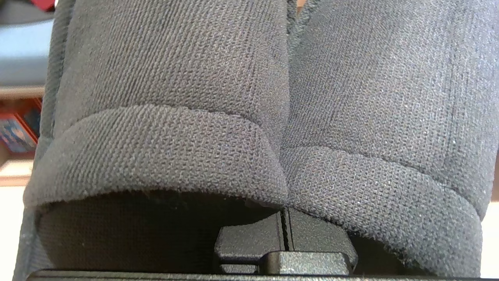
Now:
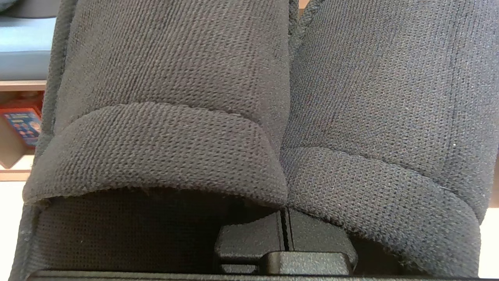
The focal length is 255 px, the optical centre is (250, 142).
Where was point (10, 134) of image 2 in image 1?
out of view
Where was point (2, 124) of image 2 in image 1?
out of view
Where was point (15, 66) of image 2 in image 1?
out of view
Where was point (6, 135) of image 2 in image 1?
out of view
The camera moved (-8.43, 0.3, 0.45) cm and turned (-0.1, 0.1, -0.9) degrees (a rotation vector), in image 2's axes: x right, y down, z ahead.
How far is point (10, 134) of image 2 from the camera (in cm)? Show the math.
In image 1: out of view, so can't triangulate
Estimated depth ≈ 94.1 cm
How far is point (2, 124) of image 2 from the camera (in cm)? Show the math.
In image 1: out of view, so can't triangulate
Estimated depth ≈ 91.0 cm
